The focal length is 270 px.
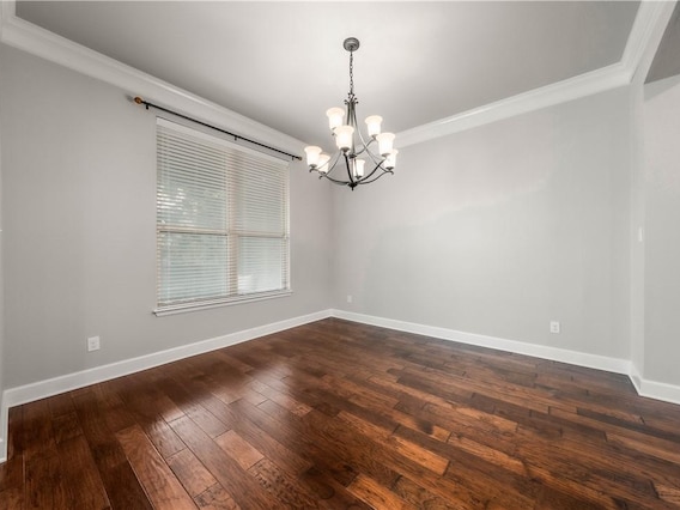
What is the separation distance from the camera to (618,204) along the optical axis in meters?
2.41

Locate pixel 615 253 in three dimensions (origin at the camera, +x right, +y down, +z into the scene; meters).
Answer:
(2.58, -0.02, 2.43)

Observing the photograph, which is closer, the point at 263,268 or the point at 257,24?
the point at 257,24

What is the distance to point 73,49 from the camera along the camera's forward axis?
7.31 ft

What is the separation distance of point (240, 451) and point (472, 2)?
316cm

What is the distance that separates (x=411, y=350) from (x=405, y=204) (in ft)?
6.43

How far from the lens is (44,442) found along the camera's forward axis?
1.61 m

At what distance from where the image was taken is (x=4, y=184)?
6.47 feet

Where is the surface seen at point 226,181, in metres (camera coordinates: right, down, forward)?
(-1.34, -0.88, 3.24)

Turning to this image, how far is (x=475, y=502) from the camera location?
3.80ft

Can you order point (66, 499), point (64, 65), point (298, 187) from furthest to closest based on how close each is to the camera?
point (298, 187), point (64, 65), point (66, 499)

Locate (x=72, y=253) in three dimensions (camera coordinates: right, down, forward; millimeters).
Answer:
(-2164, -15, 2233)

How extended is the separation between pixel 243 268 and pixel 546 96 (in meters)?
3.90

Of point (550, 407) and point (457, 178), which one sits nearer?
point (550, 407)

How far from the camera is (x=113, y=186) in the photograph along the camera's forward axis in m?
2.43

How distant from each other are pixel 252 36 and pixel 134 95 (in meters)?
1.34

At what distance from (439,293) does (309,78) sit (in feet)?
9.40

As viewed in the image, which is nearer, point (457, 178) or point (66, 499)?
point (66, 499)

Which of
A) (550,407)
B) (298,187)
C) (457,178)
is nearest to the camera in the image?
(550,407)

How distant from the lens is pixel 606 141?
2.46 metres

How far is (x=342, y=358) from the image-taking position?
2815 mm

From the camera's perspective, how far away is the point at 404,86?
2.70 m

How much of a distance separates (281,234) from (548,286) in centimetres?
330
